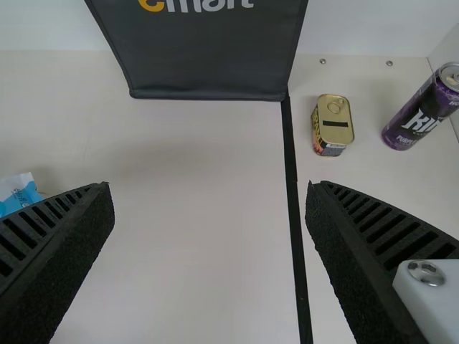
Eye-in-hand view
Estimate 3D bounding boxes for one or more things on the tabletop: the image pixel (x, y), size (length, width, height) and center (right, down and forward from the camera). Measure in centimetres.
1. small gold tin can: [333, 130]; [10.4, 6.3, 4.9]; [17.5, -7.7, 49.3] cm

